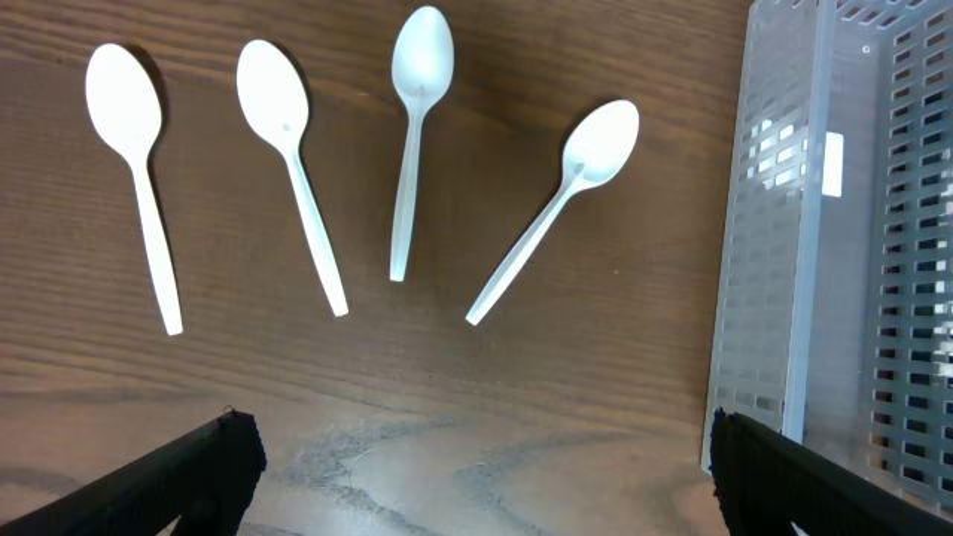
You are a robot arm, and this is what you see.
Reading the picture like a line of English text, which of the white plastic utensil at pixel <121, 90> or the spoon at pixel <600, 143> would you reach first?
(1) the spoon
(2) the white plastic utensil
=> 2
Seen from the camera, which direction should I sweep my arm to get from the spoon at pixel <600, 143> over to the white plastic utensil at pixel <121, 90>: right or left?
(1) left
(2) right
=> 1
